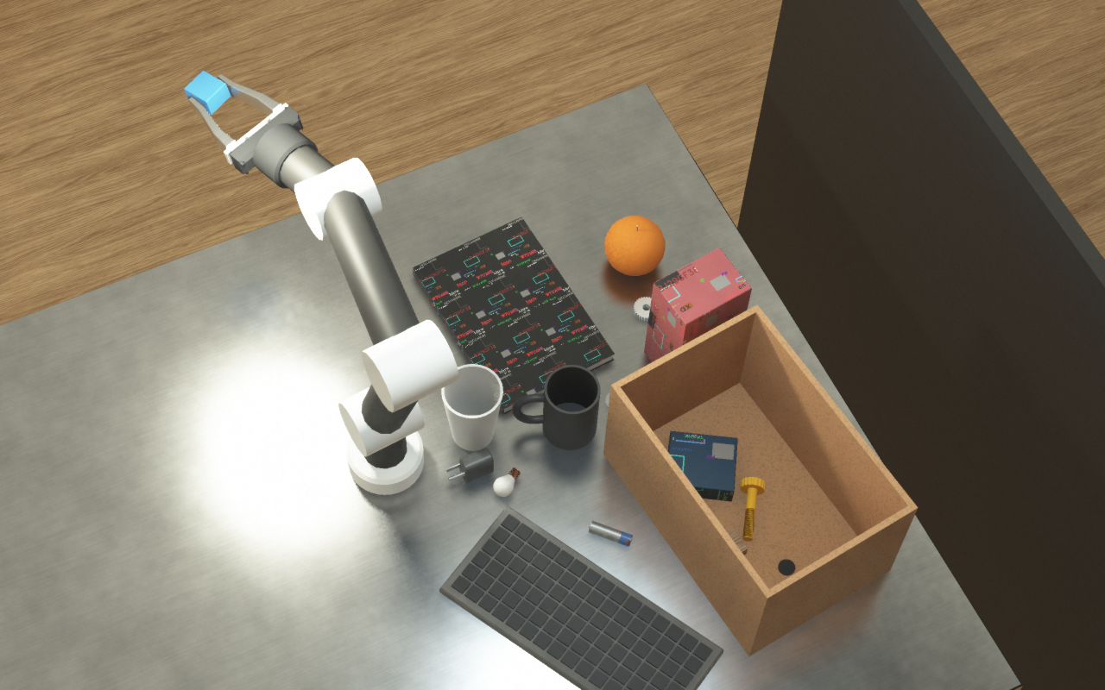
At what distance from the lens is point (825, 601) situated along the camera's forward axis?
2.233 m

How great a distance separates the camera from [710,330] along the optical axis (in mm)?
2245

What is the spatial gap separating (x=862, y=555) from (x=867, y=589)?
0.121m

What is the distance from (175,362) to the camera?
2.399m

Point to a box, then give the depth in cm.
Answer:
(706, 462), 231.7 cm

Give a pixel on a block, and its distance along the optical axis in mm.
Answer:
(208,91), 2292 mm

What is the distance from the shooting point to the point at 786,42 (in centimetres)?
267.6

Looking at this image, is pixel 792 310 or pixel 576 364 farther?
pixel 792 310

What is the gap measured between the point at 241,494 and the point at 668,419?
0.511m

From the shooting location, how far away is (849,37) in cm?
249.2

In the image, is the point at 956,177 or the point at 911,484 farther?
the point at 911,484

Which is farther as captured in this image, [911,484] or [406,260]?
[911,484]

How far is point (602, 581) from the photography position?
7.394 feet

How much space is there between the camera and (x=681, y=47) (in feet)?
12.548

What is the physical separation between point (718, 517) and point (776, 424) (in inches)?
5.43

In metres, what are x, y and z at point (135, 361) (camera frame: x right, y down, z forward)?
(-0.503, 0.020, 2.398)

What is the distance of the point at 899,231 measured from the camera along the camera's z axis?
2568mm

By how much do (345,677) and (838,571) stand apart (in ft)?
1.828

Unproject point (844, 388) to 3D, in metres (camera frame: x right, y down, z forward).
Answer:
(0.434, 0.065, 2.949)
